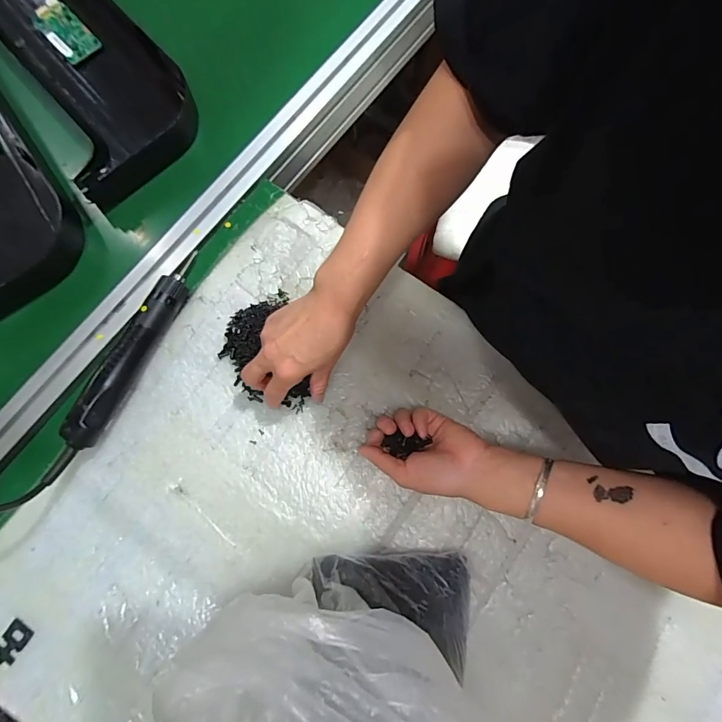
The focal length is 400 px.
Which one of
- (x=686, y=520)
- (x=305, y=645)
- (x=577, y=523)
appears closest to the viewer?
(x=305, y=645)

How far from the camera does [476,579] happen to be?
15.55 inches

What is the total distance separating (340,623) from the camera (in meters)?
0.207

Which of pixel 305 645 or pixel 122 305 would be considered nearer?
pixel 305 645

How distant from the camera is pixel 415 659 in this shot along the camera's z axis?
0.698 feet

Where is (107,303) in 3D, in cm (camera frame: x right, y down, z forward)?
(-29.7, -6.7, 47.0)

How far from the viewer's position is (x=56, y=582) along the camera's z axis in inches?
15.61

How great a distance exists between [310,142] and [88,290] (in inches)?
13.68

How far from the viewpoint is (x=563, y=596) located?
1.302ft

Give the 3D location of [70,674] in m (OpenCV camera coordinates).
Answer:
(-0.284, 0.307, 0.384)

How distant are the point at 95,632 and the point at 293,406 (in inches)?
11.57

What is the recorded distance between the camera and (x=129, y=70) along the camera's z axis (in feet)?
1.765

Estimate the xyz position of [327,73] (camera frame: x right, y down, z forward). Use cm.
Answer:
(-4.4, -37.2, 52.8)

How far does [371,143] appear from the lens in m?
1.226

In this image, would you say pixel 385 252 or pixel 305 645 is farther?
pixel 385 252

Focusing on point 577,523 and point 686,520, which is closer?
point 686,520

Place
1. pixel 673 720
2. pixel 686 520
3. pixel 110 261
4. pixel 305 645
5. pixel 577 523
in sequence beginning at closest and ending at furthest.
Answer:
pixel 305 645 → pixel 686 520 → pixel 577 523 → pixel 673 720 → pixel 110 261

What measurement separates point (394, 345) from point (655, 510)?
26.7 centimetres

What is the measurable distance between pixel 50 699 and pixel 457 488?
1.459ft

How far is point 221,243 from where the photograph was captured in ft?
1.594

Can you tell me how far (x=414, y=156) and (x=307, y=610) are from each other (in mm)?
308

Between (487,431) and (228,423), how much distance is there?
27.8 cm

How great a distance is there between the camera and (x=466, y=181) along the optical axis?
13.54 inches
